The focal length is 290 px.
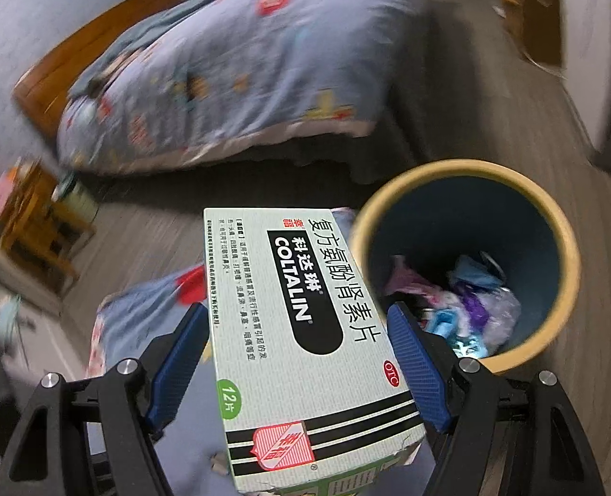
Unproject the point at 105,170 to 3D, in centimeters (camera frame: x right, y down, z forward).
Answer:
(-97.6, -37.2, 115.2)

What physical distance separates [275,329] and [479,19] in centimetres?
207.0

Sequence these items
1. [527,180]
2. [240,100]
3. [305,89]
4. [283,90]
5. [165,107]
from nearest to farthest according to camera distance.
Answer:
[527,180], [305,89], [283,90], [240,100], [165,107]

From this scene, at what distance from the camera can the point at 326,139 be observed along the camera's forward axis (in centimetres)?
53.1

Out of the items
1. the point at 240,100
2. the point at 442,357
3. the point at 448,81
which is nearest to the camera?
the point at 442,357

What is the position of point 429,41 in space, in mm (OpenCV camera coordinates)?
(634, -1021, 1096)

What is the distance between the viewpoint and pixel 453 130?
2.372 feet

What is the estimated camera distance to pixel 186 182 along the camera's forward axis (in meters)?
1.074

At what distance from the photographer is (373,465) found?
0.264ft

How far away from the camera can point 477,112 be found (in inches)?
28.53

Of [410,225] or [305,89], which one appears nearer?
[305,89]

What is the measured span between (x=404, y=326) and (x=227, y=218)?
0.332 feet

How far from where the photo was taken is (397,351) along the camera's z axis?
4.22 inches

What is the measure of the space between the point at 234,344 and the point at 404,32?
1.339ft

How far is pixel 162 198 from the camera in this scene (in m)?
1.099

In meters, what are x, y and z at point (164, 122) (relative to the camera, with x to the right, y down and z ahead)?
(-0.391, -0.344, 0.691)

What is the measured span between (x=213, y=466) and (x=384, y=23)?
0.572 m

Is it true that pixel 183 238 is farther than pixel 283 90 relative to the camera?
Yes

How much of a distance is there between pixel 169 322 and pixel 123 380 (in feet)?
1.262

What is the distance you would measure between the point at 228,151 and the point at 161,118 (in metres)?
0.295

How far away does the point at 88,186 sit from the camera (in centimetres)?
144.1

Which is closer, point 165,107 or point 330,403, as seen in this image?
point 330,403

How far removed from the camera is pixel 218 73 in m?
0.501
